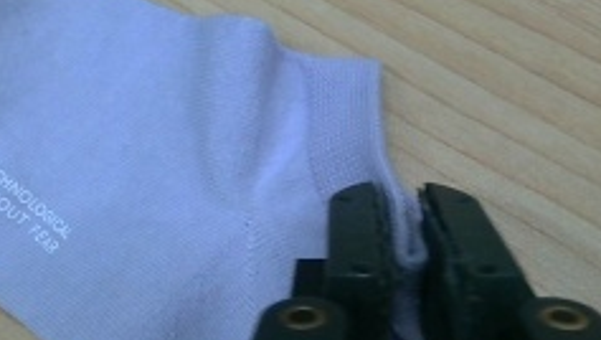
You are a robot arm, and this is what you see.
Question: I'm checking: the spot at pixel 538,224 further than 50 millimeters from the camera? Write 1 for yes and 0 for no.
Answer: 1

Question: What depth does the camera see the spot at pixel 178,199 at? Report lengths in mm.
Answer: Maybe 102 millimeters.

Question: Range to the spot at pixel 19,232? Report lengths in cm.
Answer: I'd say 11.4 centimeters.

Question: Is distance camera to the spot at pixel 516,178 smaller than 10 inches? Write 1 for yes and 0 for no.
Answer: 1

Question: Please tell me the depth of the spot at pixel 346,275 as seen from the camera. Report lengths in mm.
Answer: About 73 millimeters.

